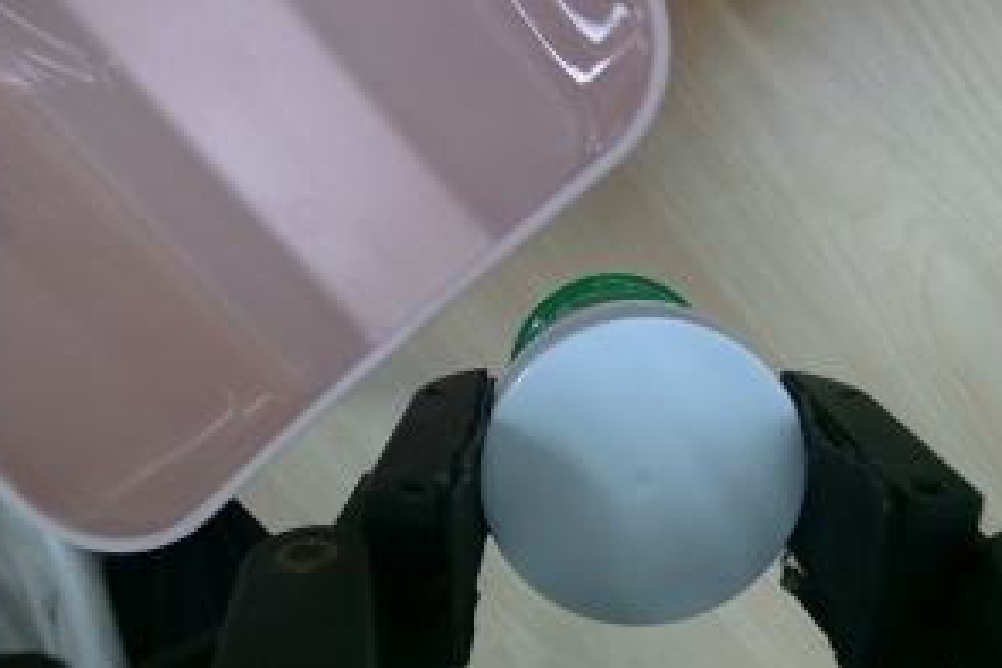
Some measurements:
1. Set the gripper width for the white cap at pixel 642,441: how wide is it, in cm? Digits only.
4
